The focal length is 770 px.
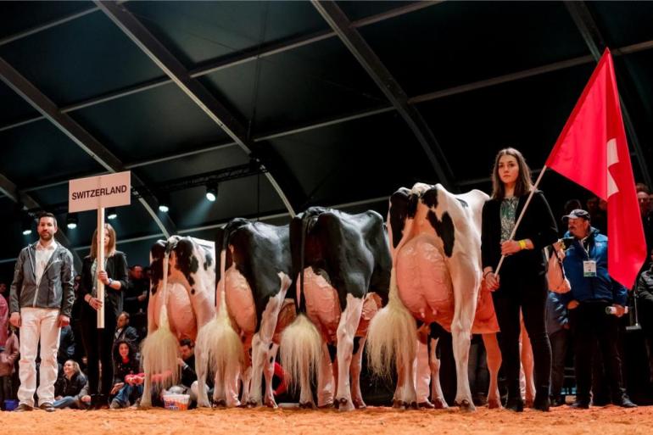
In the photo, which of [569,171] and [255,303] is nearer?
[569,171]

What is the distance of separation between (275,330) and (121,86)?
8484 mm

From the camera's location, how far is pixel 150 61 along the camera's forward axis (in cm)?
1395

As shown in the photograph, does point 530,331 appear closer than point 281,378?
Yes

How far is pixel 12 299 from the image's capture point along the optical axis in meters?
8.02

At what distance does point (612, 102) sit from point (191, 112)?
32.8ft

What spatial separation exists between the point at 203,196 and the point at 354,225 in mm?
10377

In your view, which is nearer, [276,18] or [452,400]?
[452,400]

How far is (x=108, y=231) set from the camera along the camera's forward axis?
28.6ft

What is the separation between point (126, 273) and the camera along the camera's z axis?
28.1ft

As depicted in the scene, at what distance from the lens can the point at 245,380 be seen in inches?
311

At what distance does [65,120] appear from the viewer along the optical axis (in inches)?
613

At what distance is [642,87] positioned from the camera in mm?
11641

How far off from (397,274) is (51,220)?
401 centimetres

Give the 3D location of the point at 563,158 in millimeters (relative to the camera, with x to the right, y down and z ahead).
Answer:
(1919, -474, 6227)

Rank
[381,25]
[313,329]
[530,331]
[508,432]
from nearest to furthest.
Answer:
[508,432] < [530,331] < [313,329] < [381,25]

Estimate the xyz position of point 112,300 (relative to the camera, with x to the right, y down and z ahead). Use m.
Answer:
(-2.31, 0.90, 8.30)

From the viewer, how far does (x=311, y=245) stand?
7.34 m

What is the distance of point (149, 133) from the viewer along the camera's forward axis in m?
15.7

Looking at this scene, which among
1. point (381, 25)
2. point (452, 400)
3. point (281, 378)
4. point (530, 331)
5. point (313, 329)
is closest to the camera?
point (530, 331)

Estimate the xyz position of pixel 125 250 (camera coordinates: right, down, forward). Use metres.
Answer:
(-5.06, 0.83, 19.39)

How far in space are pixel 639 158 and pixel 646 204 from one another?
399cm

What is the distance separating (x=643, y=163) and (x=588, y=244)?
5.16 m
